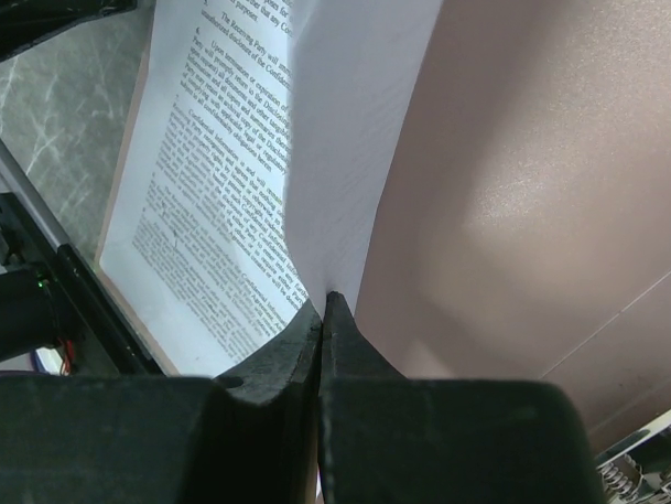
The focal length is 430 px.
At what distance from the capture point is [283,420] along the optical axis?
0.052 metres

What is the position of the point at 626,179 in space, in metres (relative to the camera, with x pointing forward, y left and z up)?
(0.115, -0.079, 0.020)

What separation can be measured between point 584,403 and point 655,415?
1.8 cm

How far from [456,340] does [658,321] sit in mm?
61

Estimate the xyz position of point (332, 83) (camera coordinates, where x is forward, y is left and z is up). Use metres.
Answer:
(0.155, 0.001, 0.061)

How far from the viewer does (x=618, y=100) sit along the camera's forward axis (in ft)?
0.367

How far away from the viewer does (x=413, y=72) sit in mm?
141

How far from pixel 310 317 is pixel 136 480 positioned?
3.40 inches

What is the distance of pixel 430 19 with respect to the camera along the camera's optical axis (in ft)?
0.442

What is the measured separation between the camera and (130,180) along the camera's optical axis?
0.840 ft

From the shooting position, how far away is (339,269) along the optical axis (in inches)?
6.33

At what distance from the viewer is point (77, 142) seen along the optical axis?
0.284 meters

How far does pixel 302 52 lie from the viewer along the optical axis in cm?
15.9

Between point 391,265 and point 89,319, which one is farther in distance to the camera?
point 89,319

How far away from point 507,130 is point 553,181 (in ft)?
0.067

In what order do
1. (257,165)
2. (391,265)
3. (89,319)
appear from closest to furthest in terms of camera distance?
(391,265)
(257,165)
(89,319)

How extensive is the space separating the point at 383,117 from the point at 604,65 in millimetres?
66

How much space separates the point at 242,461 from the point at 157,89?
0.222 metres

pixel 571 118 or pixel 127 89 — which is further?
pixel 127 89

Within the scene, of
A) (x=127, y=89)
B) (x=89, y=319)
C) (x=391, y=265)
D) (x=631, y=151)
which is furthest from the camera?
(x=89, y=319)

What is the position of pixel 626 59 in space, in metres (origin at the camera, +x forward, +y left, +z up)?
(0.109, -0.075, 0.050)

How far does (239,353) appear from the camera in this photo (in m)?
0.231

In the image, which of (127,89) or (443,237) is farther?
(127,89)
